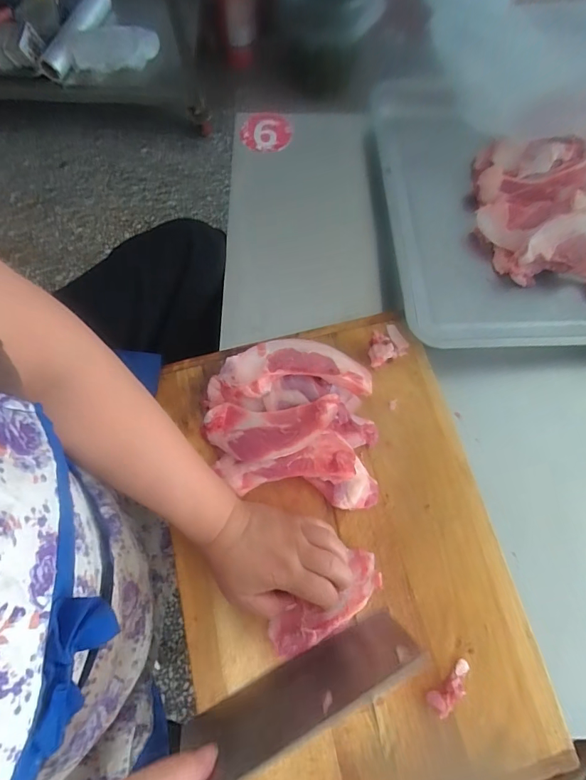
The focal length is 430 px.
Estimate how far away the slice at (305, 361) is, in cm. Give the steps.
Edge pixels: (207, 394), (370, 372)
Physical span ≈ 18.3 cm
Span in pixels = √((370 - 207)² + (394 - 372)²) = 164 px
Depth = focal length × physical span / span in pixels = 430 × 18.3 / 164 = 48.0 cm
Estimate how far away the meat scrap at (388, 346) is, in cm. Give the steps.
Edge pixels: (369, 362), (408, 343)
Physical span ≈ 5.0 cm
Span in pixels = √((408 - 369)² + (362 - 343)²) = 43 px
Depth = focal length × physical span / span in pixels = 430 × 5.0 / 43 = 50.0 cm
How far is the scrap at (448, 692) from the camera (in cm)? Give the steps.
Edge pixels: (469, 665), (430, 707)
Physical span ≈ 5.3 cm
Span in pixels = √((469 - 430)² + (707 - 665)²) = 57 px
Depth = focal length × physical span / span in pixels = 430 × 5.3 / 57 = 40.0 cm
